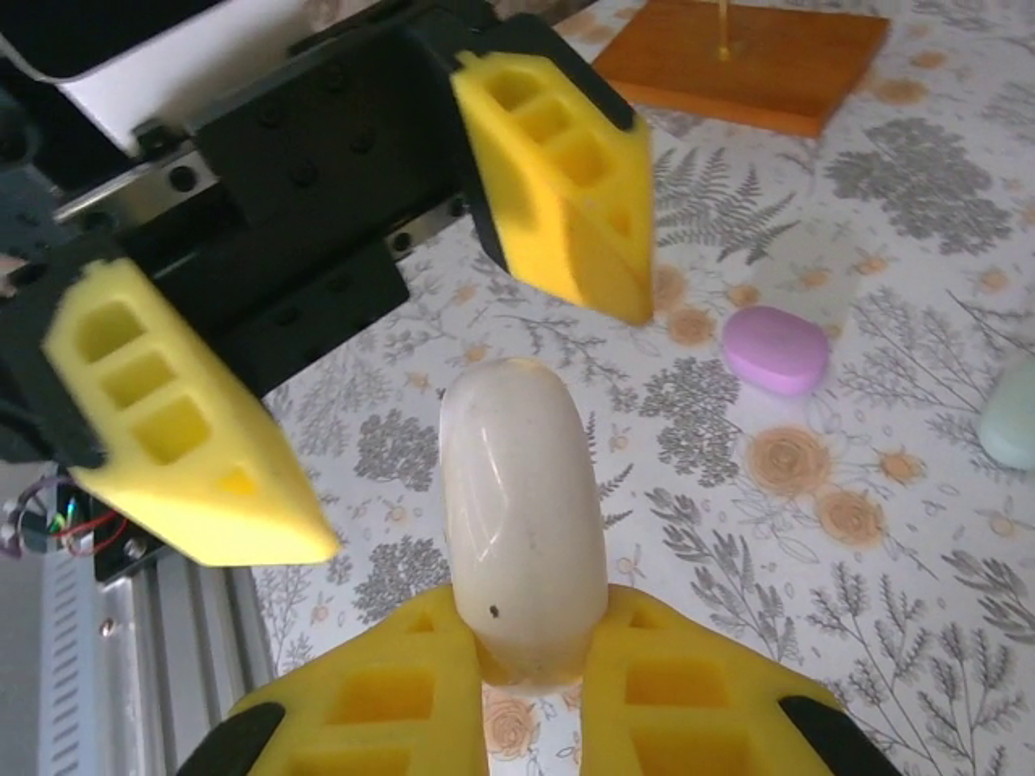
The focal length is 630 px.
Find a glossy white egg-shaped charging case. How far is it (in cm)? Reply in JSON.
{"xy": [521, 514], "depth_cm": 7.4}
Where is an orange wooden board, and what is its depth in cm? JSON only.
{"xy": [744, 67], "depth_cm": 49.6}
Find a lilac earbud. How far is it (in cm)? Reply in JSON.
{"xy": [775, 346], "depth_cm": 34.8}
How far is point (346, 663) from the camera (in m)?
0.070
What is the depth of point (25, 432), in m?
0.378
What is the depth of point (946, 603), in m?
0.284
